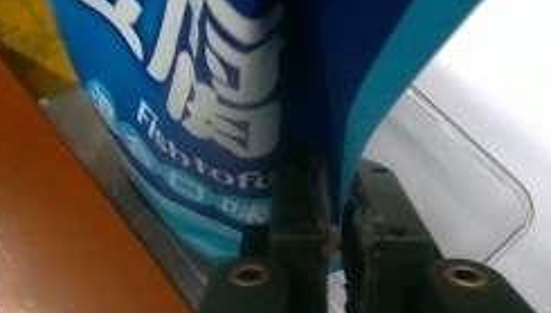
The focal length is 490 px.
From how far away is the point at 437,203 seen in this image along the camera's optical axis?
22.7cm

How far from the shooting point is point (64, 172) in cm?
16.6

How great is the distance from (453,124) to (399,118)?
2.6cm

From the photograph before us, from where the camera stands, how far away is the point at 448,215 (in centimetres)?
22.4

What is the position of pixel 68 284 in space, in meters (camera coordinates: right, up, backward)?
(-0.063, -0.039, -0.148)

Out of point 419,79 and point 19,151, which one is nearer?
point 19,151

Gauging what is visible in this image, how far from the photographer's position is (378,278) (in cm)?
7.5

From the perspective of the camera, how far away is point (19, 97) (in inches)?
7.12

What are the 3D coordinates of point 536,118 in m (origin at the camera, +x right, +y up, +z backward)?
(0.133, 0.019, -0.248)

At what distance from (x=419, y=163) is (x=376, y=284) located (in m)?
0.171

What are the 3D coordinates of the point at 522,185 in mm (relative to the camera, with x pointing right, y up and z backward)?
(118, -14, -231)

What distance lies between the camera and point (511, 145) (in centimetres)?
24.1

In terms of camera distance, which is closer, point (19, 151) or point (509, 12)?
point (19, 151)

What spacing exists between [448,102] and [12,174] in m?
0.202

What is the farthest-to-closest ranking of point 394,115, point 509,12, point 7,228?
1. point 509,12
2. point 394,115
3. point 7,228

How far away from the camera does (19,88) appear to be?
183mm

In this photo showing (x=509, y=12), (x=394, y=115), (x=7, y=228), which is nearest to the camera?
(x=7, y=228)

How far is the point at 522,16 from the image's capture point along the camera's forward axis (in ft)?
0.913

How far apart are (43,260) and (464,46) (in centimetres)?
23.1

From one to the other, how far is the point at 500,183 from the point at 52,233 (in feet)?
0.637

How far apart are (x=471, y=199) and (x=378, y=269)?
17.1cm

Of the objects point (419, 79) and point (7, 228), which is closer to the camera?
point (7, 228)

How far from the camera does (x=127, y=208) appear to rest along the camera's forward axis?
225 mm
